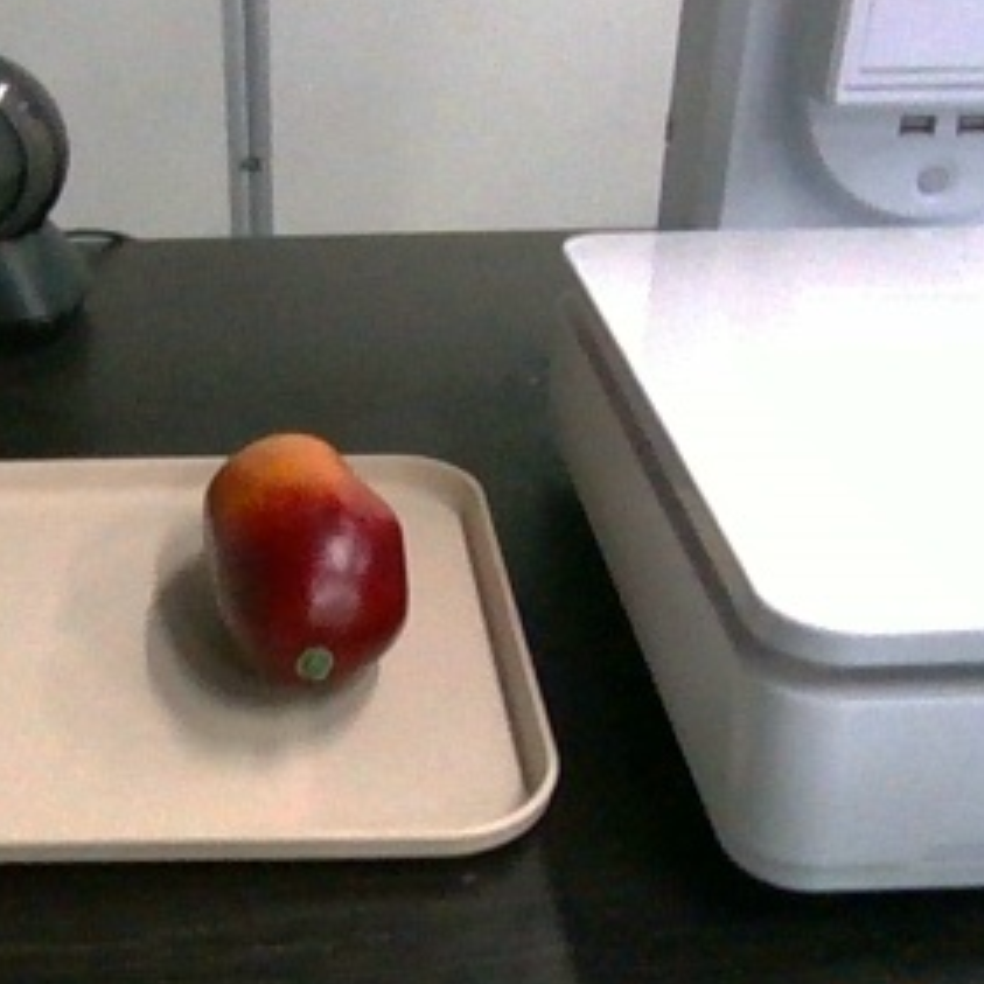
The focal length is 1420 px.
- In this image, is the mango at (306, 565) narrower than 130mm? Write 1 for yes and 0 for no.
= 1
